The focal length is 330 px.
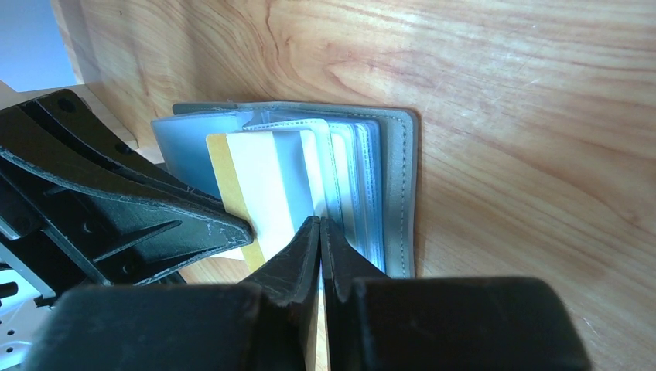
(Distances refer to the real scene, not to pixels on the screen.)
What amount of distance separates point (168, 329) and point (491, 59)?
9.8 cm

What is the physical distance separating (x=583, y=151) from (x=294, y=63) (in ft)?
0.37

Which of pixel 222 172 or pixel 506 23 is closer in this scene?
pixel 506 23

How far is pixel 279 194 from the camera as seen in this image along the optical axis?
149 millimetres

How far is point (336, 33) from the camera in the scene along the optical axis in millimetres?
126

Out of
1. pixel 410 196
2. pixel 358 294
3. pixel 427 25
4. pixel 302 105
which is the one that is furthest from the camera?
pixel 302 105

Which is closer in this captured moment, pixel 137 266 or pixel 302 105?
pixel 302 105

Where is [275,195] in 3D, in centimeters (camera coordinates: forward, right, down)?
(15.0, -2.2, 0.6)

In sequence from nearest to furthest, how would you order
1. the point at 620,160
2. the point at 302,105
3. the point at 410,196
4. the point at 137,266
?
1. the point at 620,160
2. the point at 410,196
3. the point at 302,105
4. the point at 137,266

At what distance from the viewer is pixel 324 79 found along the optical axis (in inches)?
5.48

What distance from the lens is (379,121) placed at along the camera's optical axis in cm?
12.2

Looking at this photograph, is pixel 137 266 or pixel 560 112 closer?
pixel 560 112

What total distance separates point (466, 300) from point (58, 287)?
0.20 metres

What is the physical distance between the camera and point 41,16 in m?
0.50

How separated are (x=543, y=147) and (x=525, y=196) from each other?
0.62 inches

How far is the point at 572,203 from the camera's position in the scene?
89 mm

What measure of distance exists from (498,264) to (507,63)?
0.06 meters

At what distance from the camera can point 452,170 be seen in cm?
11.1

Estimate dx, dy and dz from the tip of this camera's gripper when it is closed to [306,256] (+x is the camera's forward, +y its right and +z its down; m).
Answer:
(-0.054, 0.001, 0.003)

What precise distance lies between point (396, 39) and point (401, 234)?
2.83 inches

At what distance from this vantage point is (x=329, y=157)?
131 millimetres

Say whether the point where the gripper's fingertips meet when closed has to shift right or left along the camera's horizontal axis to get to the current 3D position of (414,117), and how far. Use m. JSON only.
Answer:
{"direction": "right", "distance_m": 0.037}

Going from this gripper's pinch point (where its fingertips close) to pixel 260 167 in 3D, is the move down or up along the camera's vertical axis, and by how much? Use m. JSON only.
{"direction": "up", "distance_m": 0.025}

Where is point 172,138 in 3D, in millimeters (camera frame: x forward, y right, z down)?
(182, -84, -25)

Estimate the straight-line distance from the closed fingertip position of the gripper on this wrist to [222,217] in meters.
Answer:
0.04

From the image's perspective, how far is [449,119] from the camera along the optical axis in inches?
4.15

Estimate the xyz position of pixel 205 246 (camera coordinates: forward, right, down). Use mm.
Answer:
(168, -60, 32)
